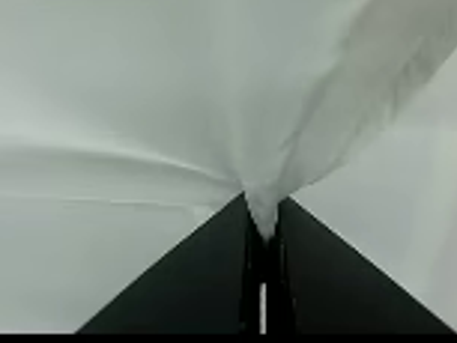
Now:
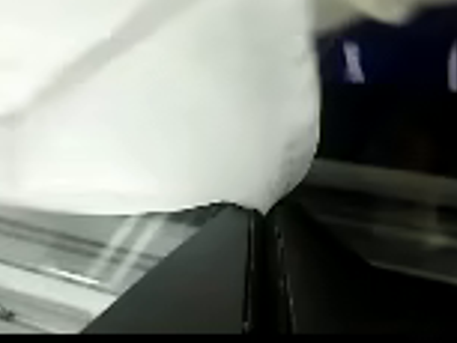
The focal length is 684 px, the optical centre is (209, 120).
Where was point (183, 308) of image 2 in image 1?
on the gripper
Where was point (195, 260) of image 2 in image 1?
on the gripper
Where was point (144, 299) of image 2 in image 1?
on the gripper
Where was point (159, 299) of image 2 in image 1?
on the gripper
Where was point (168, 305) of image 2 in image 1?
on the gripper
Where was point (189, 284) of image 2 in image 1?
on the gripper
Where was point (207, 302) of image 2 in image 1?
on the gripper
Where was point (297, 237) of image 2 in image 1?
on the gripper
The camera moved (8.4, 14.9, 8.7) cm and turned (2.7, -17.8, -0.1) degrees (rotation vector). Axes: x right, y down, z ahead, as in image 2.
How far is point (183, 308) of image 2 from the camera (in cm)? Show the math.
In image 1: it moves with the camera, so can't triangulate
Depth by eye ~ 10.9 cm
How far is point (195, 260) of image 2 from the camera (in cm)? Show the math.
In image 1: it moves with the camera, so can't triangulate
Depth by eye ~ 12.8 cm
